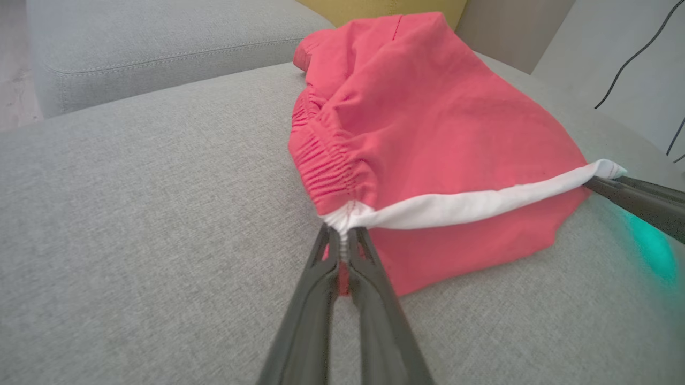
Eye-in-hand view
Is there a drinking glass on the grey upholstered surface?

No

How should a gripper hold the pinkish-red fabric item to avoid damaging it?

Pinch it gently and avoid yanking

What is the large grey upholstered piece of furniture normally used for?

Sitting or lounging

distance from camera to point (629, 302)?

6.8 inches

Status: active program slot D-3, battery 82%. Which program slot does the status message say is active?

D-3

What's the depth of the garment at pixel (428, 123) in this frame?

7.1 inches

